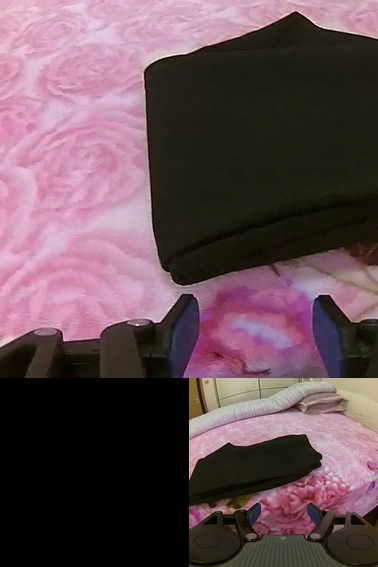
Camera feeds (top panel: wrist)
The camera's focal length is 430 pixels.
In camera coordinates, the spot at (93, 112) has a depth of 383 millimeters.
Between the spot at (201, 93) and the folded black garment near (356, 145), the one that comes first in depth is the folded black garment near (356, 145).
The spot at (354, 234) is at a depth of 237 millimeters.
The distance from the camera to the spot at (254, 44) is 376 millimeters.
